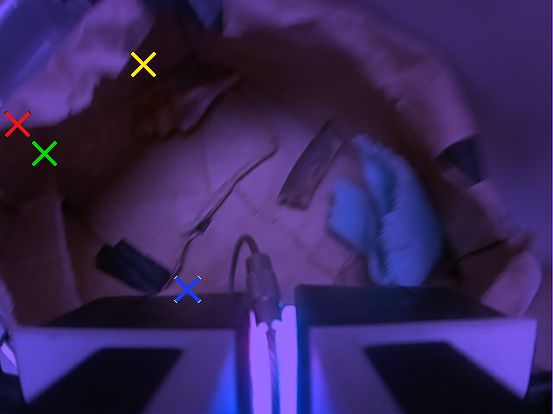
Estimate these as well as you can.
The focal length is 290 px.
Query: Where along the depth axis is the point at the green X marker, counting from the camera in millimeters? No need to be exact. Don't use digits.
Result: One hundred fifty millimetres.
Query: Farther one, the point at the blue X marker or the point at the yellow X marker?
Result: The point at the blue X marker.
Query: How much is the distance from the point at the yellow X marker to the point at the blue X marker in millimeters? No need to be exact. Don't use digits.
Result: One hundred sixty-one millimetres.
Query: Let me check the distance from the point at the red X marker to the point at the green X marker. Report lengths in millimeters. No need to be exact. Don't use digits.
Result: Fifty-nine millimetres.
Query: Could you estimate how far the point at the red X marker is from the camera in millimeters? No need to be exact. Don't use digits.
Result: Ninety-eight millimetres.
